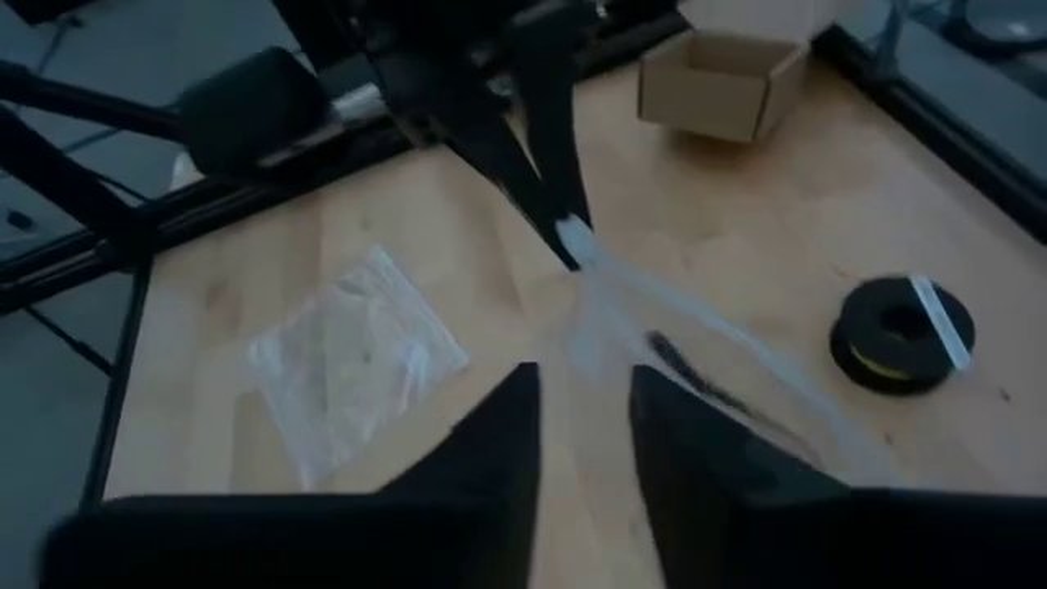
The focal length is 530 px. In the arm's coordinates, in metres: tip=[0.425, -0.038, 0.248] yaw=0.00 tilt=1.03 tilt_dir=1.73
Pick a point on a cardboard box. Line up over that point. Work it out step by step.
Cardboard box: at (722, 79)
Spot straight below the gripper: (655, 584)
Offset right in the picture ≈ 0.099 m
Offset up in the picture ≈ 0.322 m
Picture right, in the arm's axes = (cos(yaw), sin(yaw)) = (cos(0.00), sin(0.00)) = (1.000, 0.000)
Picture up, in the arm's axes = (-sin(yaw), cos(yaw)) = (0.000, 1.000)
Move = offset right × picture right + offset up × picture up = 0.099 × (1.000, 0.000) + 0.322 × (0.000, 1.000) = (0.099, 0.322) m
Target = tip + move = (0.425, -0.038) + (0.099, 0.322) = (0.524, 0.284) m
Length of the move = √(0.099² + 0.322²) = 0.337 m
Lined up before the move (within 0.02 m)? 0.337 ≥ 0.02, so no
